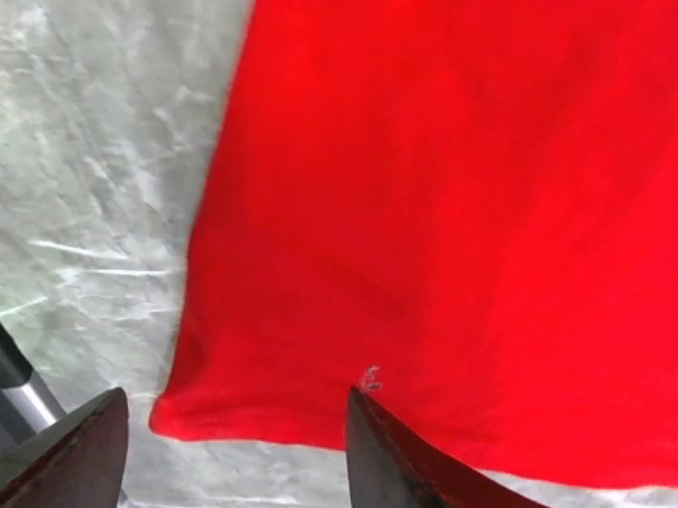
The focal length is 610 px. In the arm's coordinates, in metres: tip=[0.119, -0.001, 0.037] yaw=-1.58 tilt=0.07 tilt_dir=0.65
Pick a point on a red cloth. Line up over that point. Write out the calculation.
Red cloth: pixel (473, 194)
Going straight down, the gripper lands at: (241, 317)
Gap right in the image ≈ 0.053 m
Gap up in the image ≈ 0.041 m
Image right, in the arm's axes = (cos(yaw), sin(yaw)) = (cos(-1.58), sin(-1.58)) = (-0.009, -1.000)
Image up, in the arm's axes = (-sin(yaw), cos(yaw)) = (1.000, -0.009)
Move = gap right · image right + gap up · image up = 0.053 · (-0.009, -1.000) + 0.041 · (1.000, -0.009) = (0.041, -0.053) m
Target = tip + move = (0.119, -0.001) + (0.041, -0.053) = (0.160, -0.054) m
Length of the move = √(0.041² + (-0.053)²) = 0.067 m
Lined up to begin with (within 0.02 m)? 0.067 ≥ 0.02, so no
